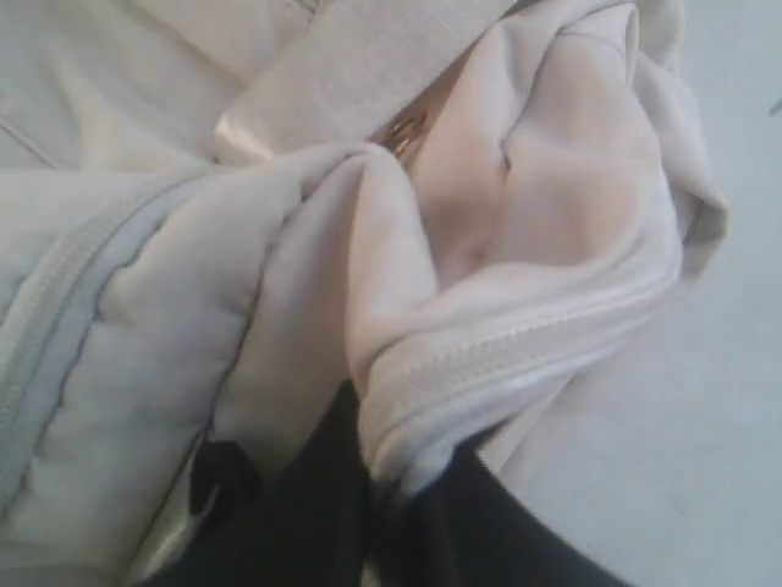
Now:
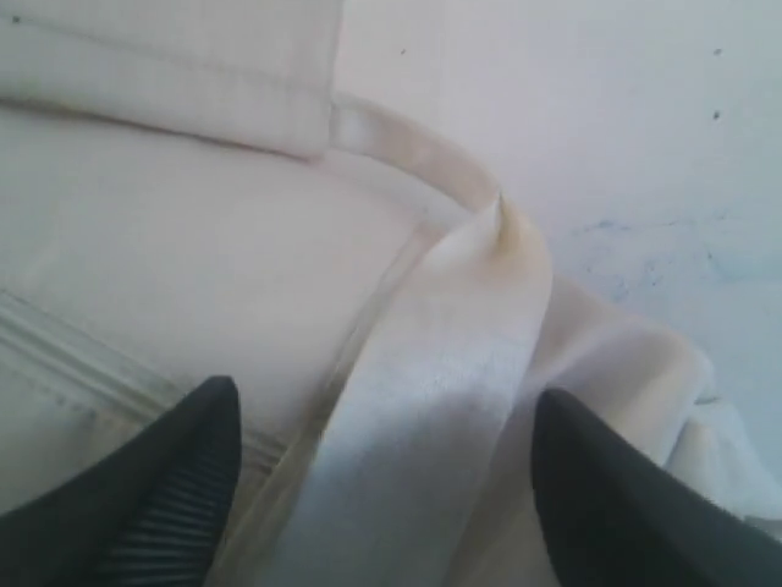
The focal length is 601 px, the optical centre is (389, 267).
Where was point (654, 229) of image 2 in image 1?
out of view
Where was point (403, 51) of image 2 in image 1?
out of view
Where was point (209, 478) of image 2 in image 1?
on the gripper
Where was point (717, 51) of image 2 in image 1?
out of view
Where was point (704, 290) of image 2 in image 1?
out of view
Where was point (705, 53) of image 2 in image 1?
out of view
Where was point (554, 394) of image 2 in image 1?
on the gripper
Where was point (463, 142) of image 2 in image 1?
out of view
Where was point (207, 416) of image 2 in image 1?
on the gripper
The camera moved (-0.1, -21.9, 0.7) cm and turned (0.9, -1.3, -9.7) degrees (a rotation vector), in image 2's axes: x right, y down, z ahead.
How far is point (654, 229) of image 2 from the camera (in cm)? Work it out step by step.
Match in image 1: out of view, so can't triangulate
Depth ≈ 21.3 cm
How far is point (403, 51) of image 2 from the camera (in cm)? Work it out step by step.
Match in image 1: out of view, so can't triangulate
Depth ≈ 24.0 cm
